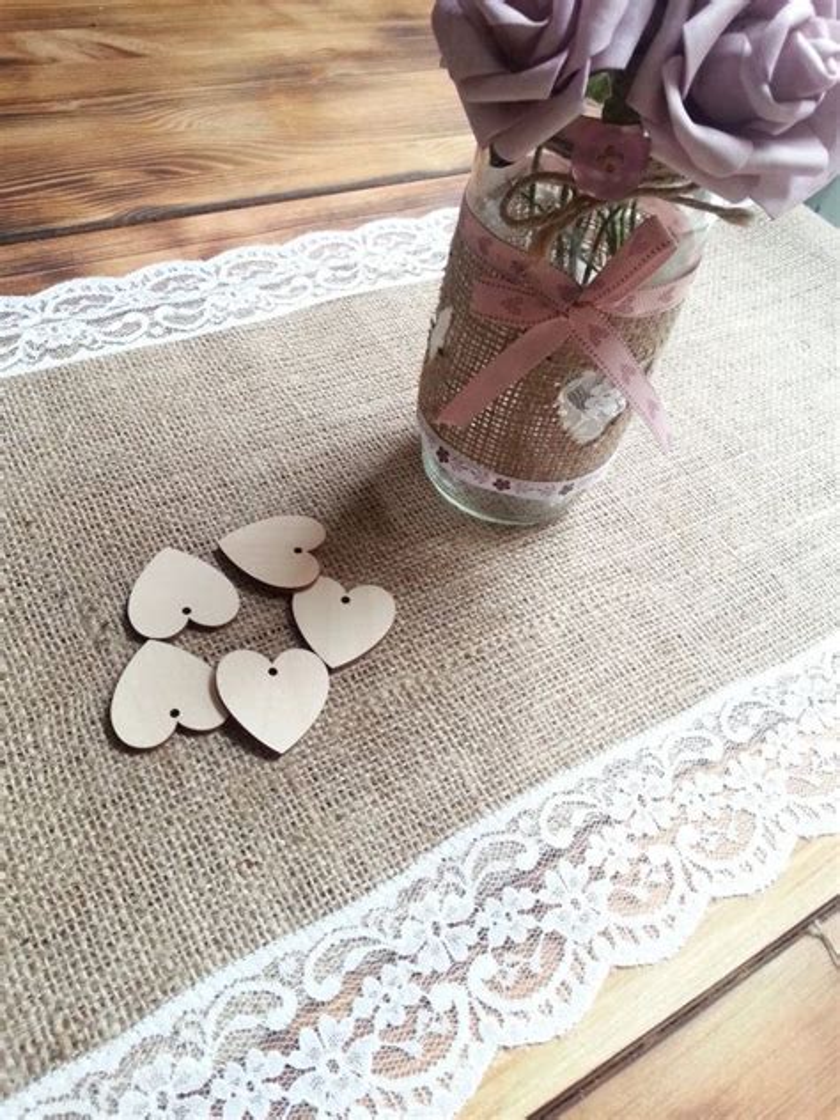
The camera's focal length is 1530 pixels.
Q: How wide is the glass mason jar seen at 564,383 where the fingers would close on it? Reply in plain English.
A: The physical width of the glass mason jar seen at 564,383 comes out to 0.078 m.
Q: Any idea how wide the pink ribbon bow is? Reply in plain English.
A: From the image, the width of the pink ribbon bow is estimated at 0.070 m.
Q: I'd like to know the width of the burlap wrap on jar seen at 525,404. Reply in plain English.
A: To grasp the burlap wrap on jar seen at 525,404, the gripper must open about 0.079 m.
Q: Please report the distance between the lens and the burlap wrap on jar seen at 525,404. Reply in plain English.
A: The range from the camera to the burlap wrap on jar seen at 525,404 is 0.541 m.
